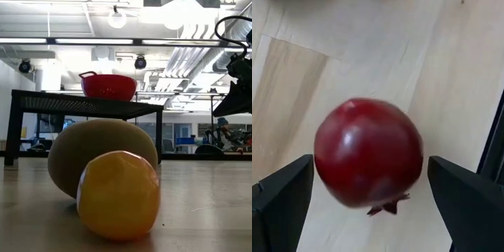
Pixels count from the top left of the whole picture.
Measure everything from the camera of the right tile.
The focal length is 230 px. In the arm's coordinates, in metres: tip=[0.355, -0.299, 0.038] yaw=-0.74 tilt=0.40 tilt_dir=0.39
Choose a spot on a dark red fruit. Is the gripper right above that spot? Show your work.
Dark red fruit: at (368, 152)
Going straight down, the gripper lands at: (370, 167)
Gap right in the image ≈ -0.005 m
Gap up in the image ≈ 0.009 m
Image right, in the arm's axes = (cos(yaw), sin(yaw)) = (cos(-0.74), sin(-0.74)) = (0.738, -0.674)
Image up, in the arm's axes = (-sin(yaw), cos(yaw)) = (0.674, 0.738)
Move = gap right * image right + gap up * image up = -0.005 * (0.738, -0.674) + 0.009 * (0.674, 0.738) = (0.002, 0.010) m
New position = tip + move = (0.355, -0.299) + (0.002, 0.010) = (0.357, -0.289) m
Length of the move = sqrt(0.002^2 + 0.010^2) = 0.010 m
Lined up (within 0.02 m)? 0.010 < 0.02, so yes
